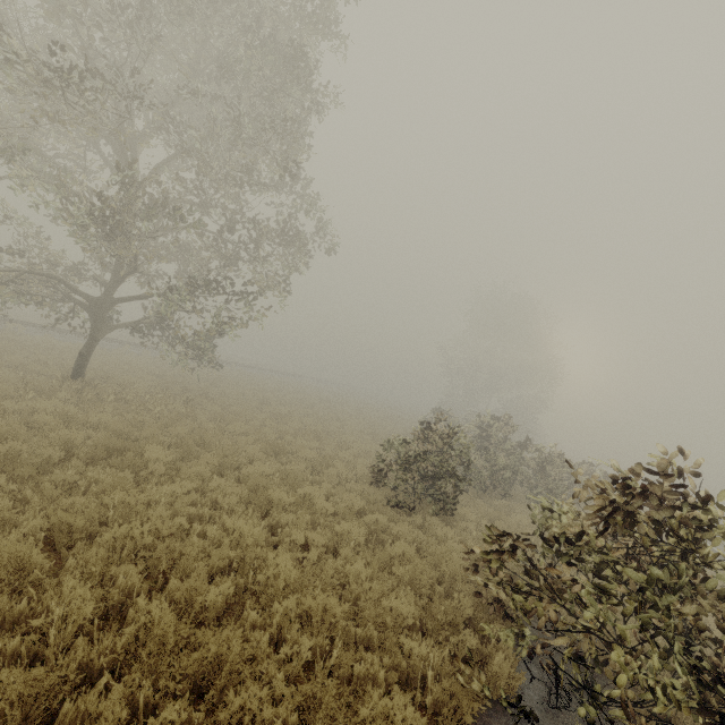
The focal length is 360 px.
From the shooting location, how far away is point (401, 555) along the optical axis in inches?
291

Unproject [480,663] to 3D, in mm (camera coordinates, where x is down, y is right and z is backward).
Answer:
(4654, 1832, -5609)

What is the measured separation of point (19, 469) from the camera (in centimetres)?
656

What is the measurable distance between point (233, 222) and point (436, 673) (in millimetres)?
15121

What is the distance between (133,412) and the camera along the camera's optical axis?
40.7 ft

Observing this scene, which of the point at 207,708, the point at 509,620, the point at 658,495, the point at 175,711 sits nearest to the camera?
the point at 175,711

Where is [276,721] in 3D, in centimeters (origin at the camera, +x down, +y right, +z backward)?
(352, -84, -356)

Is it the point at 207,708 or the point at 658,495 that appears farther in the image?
the point at 658,495

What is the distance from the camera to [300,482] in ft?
34.3

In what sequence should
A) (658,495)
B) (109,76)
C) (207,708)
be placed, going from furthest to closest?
1. (109,76)
2. (658,495)
3. (207,708)

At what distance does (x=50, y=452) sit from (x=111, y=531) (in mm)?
3598

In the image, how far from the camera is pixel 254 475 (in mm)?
9844

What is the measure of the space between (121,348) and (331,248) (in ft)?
69.8

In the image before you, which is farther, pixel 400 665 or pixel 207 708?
pixel 400 665

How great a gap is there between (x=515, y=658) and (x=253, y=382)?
2817 centimetres

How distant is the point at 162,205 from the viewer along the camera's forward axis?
11305mm

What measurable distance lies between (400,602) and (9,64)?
548 inches

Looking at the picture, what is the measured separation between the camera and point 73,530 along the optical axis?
215 inches

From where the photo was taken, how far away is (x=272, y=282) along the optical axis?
51.3ft

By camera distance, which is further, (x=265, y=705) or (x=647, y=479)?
(x=647, y=479)

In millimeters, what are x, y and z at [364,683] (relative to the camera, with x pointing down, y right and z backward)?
(4035, 21, -4555)

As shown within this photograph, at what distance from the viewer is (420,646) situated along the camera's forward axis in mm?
5059
